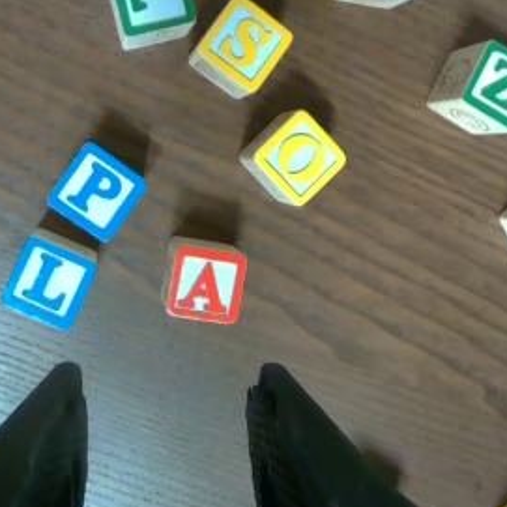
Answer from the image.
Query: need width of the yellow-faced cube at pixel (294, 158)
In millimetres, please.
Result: 33
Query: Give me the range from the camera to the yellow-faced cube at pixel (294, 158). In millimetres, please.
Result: 249
